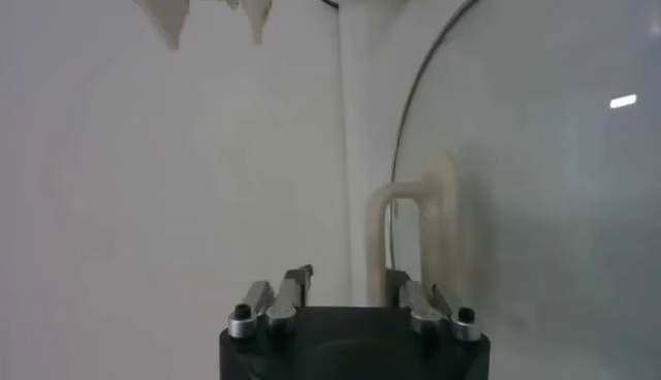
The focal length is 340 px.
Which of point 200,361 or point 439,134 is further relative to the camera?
point 200,361

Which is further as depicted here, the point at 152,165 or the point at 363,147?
the point at 152,165

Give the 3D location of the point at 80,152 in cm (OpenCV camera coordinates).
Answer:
(-35.8, -5.5, 47.7)

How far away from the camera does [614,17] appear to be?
11.8 cm

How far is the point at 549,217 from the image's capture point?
0.150m

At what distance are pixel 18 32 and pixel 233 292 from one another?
18.42 inches

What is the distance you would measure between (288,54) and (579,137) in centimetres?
46.2

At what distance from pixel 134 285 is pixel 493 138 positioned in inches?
19.89

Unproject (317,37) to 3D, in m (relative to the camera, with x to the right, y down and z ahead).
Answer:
(-0.023, -0.238, 0.526)

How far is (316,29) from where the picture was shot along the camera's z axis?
0.527 metres

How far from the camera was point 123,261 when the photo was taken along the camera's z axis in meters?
0.483

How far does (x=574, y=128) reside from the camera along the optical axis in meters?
0.134

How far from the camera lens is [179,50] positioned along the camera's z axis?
499 millimetres

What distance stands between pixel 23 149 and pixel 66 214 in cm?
10.6

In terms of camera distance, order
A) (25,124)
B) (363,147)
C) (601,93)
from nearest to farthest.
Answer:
(601,93)
(363,147)
(25,124)

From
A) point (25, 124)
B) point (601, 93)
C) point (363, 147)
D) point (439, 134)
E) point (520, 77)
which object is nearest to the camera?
point (601, 93)

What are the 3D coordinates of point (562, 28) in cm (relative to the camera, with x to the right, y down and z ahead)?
(9.2, -6.5, 13.5)

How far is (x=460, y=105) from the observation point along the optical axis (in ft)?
0.673

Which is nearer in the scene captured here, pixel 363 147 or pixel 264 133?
pixel 363 147

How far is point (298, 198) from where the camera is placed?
51.8 cm

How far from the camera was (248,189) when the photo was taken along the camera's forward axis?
0.508 m

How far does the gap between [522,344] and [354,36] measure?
38.1 cm

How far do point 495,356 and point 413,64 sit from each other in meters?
0.211
